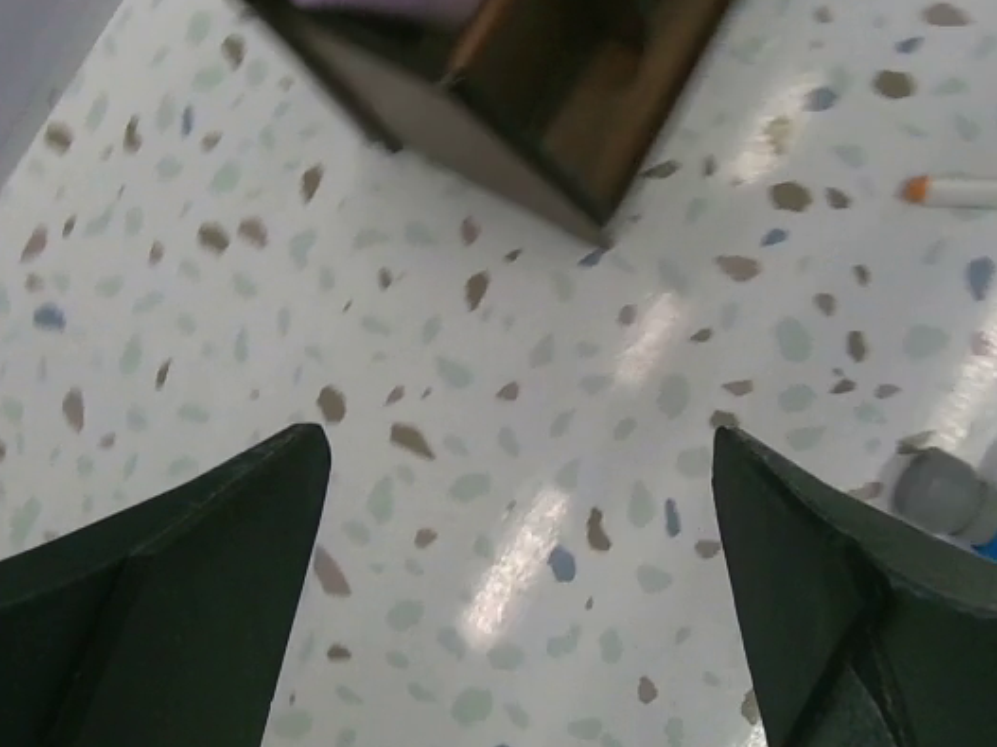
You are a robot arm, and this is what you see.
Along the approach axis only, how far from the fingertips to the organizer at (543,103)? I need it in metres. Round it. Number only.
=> 0.19
